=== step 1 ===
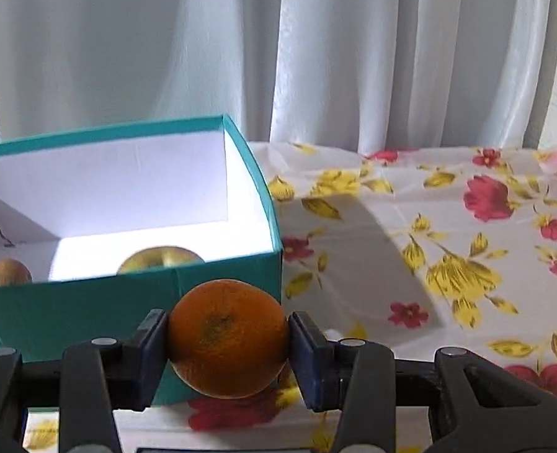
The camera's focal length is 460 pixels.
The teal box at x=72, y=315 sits 213 millimetres from the camera.
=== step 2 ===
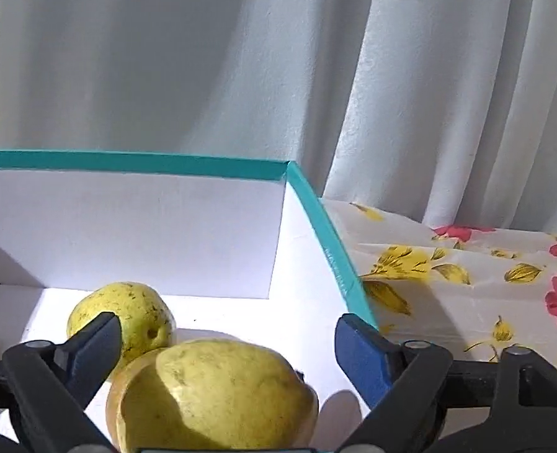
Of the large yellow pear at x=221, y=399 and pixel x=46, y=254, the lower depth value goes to the large yellow pear at x=221, y=399.
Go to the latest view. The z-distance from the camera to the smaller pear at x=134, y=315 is 223 millimetres.
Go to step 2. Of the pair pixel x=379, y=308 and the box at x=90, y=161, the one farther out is pixel x=379, y=308.
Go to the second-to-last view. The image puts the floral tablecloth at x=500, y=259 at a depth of 397 millimetres.
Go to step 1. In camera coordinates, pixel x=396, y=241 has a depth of 422 millimetres.
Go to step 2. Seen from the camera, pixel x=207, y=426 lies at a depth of 105 millimetres.
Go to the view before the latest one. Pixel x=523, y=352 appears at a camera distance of 303 millimetres.
